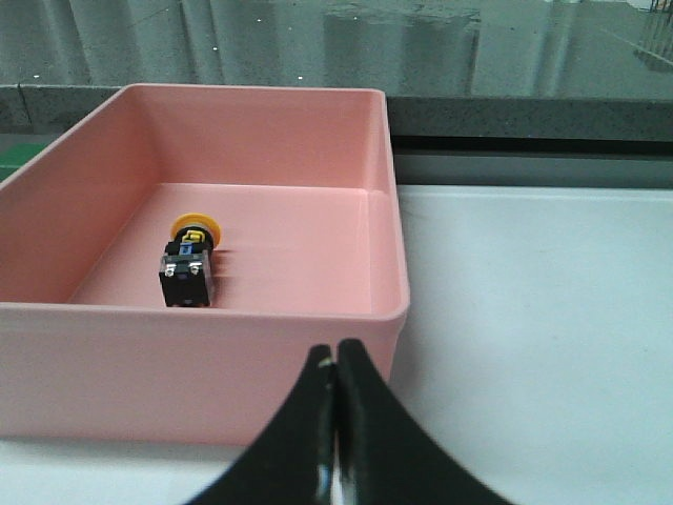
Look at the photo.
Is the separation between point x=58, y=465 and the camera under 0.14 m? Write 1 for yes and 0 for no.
0
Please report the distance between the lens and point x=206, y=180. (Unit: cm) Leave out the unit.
52.8
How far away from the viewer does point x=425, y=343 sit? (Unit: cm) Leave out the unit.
34.8
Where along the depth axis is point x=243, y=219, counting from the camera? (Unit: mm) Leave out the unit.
472
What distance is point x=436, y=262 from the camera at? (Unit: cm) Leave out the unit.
42.8
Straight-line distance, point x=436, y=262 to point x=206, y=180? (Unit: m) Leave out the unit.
0.250
